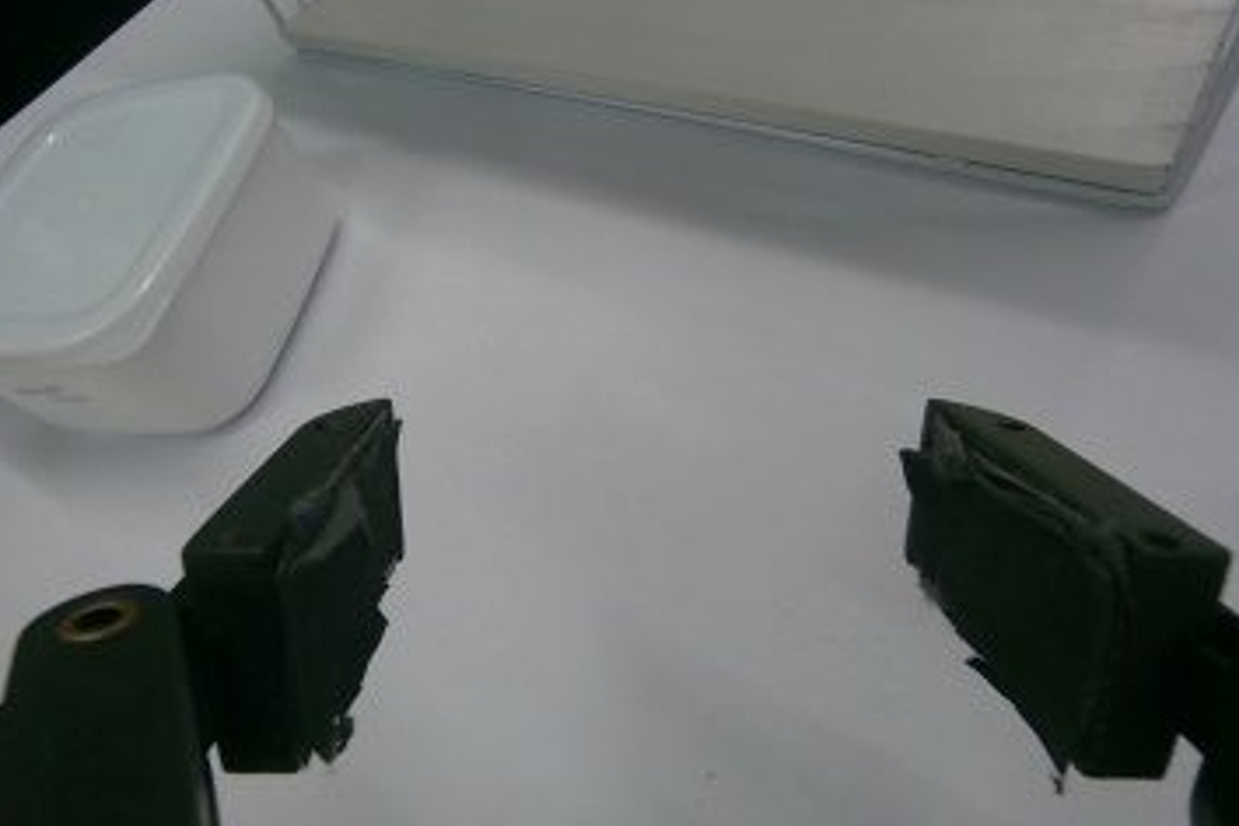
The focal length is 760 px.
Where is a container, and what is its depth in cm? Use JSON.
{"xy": [113, 232], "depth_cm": 24.1}
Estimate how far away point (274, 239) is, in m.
0.270
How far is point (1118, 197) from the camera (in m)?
0.215
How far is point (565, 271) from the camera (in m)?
0.266
